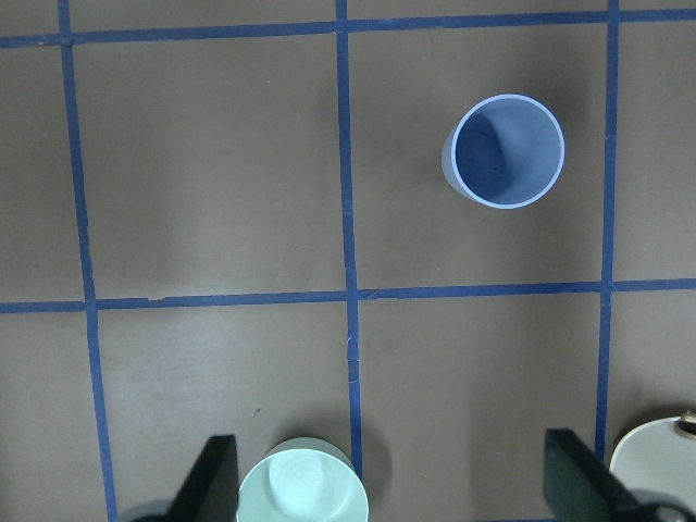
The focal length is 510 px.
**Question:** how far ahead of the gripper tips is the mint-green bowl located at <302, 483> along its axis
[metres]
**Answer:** 0.313

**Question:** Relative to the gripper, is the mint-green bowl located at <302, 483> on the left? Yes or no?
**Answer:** yes

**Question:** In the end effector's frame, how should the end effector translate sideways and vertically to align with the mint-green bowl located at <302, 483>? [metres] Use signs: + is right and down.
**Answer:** (-0.059, 0.195)

